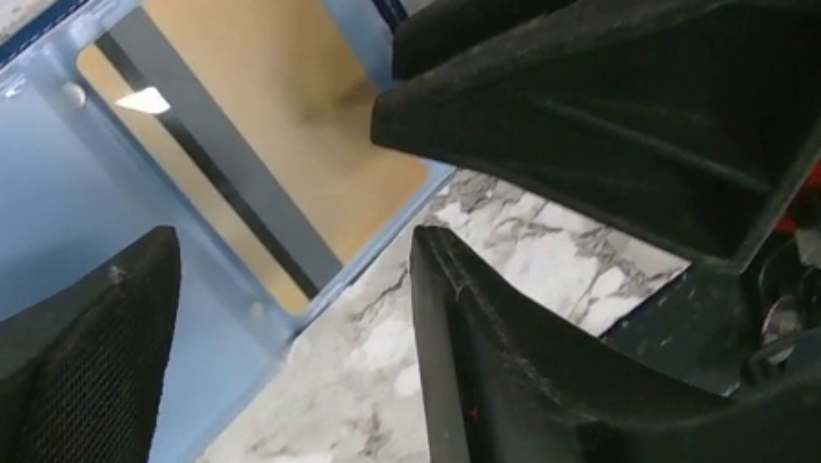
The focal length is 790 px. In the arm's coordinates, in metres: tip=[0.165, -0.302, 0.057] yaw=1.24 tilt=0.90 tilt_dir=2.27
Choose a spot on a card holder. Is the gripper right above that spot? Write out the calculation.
Card holder: at (168, 106)
Going straight down, the gripper lands at: (206, 204)
Gap right in the image ~ -0.009 m
Gap up in the image ~ 0.022 m
Image right, in the arm's axes = (cos(yaw), sin(yaw)) = (cos(1.24), sin(1.24)) = (0.325, 0.946)
Image up, in the arm's axes = (-sin(yaw), cos(yaw)) = (-0.946, 0.325)
Move = gap right * image right + gap up * image up = -0.009 * (0.325, 0.946) + 0.022 * (-0.946, 0.325) = (-0.024, -0.001) m
New position = tip + move = (0.165, -0.302) + (-0.024, -0.001) = (0.141, -0.303) m
Length of the move = sqrt((-0.024)**2 + (-0.001)**2) = 0.024 m
Lined up (within 0.02 m)? 0.024 >= 0.02, so no
